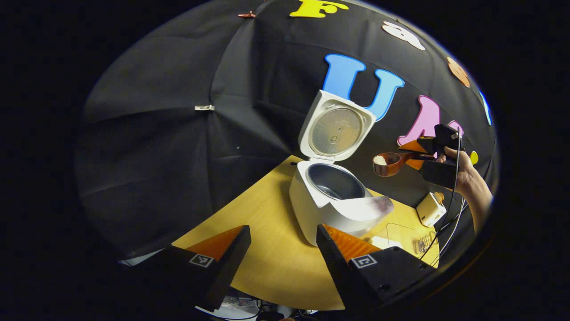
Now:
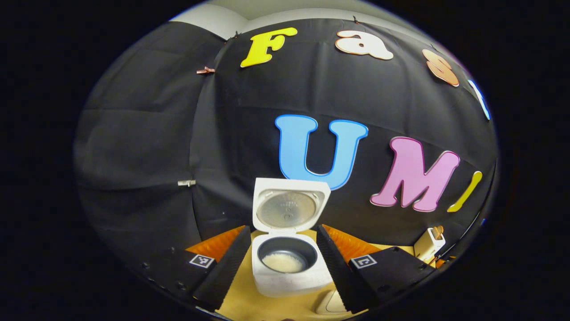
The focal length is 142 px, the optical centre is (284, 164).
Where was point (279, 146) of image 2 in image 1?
[325, 77]
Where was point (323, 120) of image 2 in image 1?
[370, 66]
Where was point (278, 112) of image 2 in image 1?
[330, 51]
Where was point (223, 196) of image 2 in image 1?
[244, 128]
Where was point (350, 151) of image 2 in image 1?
[389, 95]
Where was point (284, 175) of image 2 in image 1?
hidden
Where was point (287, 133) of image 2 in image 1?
[335, 67]
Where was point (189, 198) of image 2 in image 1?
[203, 127]
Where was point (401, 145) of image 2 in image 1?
[426, 101]
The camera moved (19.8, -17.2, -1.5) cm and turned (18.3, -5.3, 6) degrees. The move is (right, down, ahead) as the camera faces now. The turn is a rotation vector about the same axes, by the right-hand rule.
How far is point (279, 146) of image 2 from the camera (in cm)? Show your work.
Match in image 1: (325, 77)
Lens distortion: too large to triangulate
Depth: about 57.2 cm
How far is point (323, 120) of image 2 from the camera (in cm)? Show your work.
Match in image 1: (370, 66)
Lens distortion: too large to triangulate
Depth: about 46.3 cm
